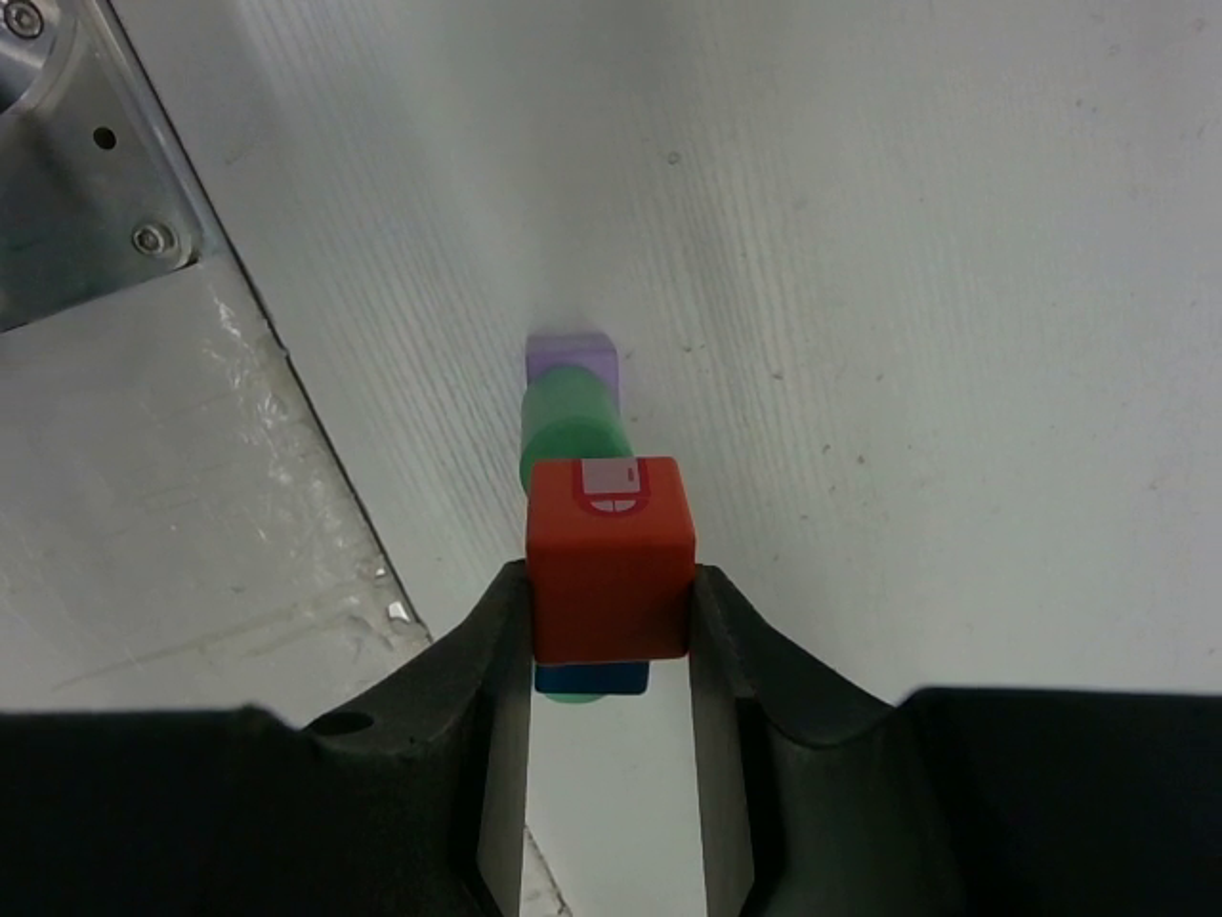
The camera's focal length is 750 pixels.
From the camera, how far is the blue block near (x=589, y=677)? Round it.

15 cm from the camera.

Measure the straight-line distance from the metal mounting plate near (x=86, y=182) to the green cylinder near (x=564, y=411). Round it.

The distance is about 16 cm.

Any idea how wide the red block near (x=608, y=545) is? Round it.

Close to 3 cm.

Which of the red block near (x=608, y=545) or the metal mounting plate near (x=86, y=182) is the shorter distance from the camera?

That's the red block.

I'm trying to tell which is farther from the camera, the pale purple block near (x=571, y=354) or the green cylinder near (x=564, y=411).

My answer is the pale purple block.

